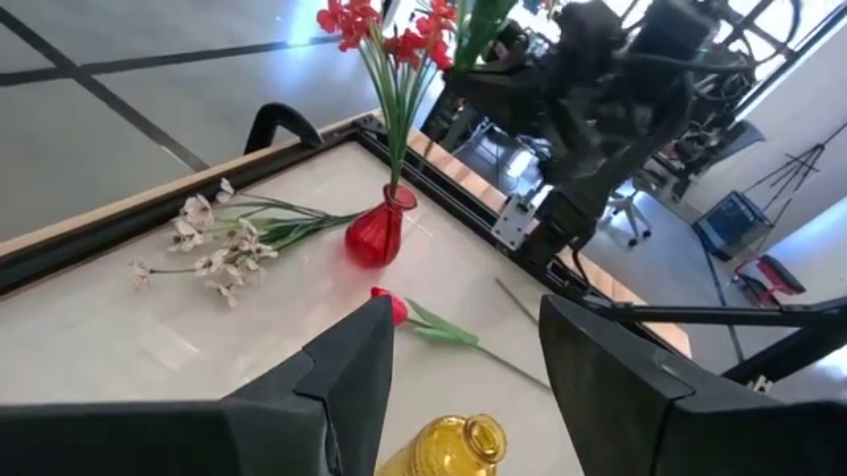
Which wording, farther from or closer to, turns 'the long leaf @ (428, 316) is ___ the lens than the yellow vase @ (457, 448)' into an incorrect statement?
Answer: closer to
Printing this photo line by line beginning at the top, would the yellow vase @ (457, 448) start printing earlier than the red vase @ (372, 237)?
Answer: no
Does a band rising from the image's bottom edge touch the long leaf before it touches the red vase @ (372, 237)?
Answer: yes
